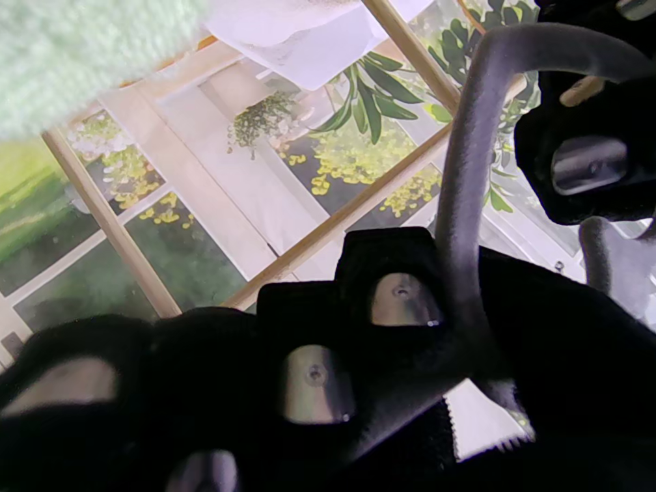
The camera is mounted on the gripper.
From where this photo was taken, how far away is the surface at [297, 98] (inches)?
Approx. 19.6 inches

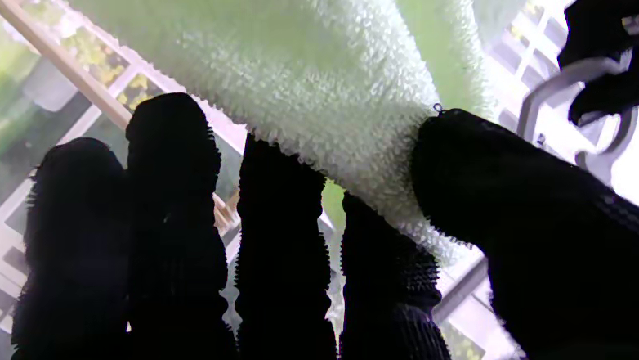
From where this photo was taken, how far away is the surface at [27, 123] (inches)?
Approx. 17.8 inches

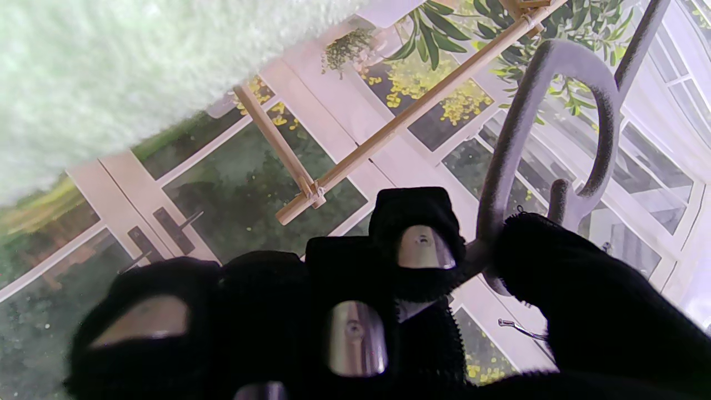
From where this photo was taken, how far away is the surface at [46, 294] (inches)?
Approx. 15.1 inches

